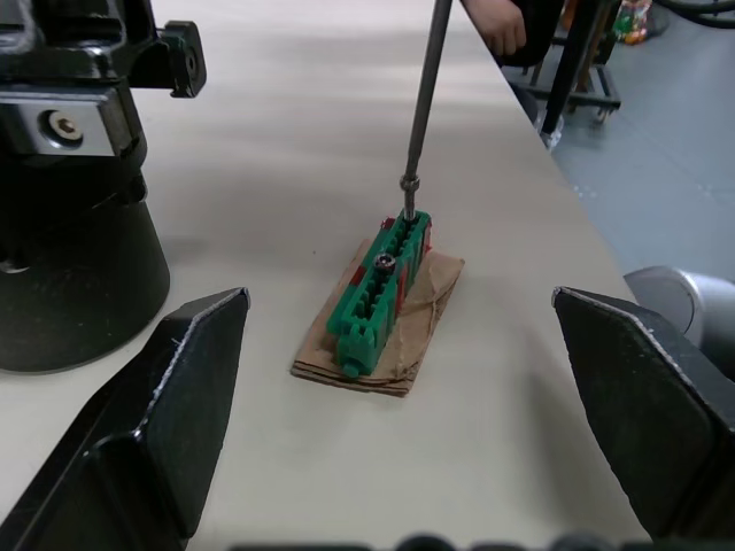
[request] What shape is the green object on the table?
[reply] Long, narrow and blocky
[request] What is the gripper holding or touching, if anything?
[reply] The gripper's jaws are open and not holding anything.
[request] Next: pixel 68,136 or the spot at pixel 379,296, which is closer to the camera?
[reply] pixel 68,136
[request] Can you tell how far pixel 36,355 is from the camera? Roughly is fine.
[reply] 96 mm
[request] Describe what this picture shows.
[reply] Between the open black jaws of a gripper, a green object with red parts sits on a piece of brown cardboard on a pale table, with a thin metal rod standing up from it and a person's hand in the background.
